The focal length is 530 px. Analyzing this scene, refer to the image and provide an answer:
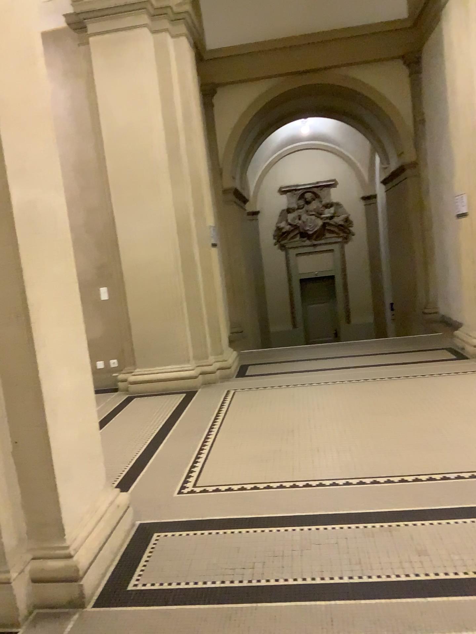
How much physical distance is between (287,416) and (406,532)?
206 cm

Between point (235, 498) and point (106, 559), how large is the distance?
35.1 inches

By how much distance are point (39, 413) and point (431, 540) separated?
1888 millimetres

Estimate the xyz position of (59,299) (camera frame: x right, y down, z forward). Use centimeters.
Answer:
(-86, -5, 254)

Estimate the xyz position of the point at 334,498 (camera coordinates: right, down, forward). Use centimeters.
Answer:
(56, 107, 300)

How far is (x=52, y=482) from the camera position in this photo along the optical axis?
2.32 meters

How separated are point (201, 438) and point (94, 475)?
1.60m

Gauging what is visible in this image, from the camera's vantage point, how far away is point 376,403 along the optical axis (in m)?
4.61

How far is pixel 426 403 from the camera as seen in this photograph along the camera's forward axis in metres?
4.42

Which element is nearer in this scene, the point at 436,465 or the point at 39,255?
the point at 39,255

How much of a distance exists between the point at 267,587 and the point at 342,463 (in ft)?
4.30

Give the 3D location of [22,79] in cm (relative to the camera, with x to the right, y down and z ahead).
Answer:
(-91, -98, 224)

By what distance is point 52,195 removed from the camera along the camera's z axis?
244 cm

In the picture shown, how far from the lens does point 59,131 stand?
2.63 m

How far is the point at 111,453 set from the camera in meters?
4.09

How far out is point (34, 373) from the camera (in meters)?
2.27

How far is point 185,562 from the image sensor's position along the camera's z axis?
2.52 meters

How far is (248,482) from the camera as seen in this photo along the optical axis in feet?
10.9

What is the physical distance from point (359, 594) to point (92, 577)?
1.16m
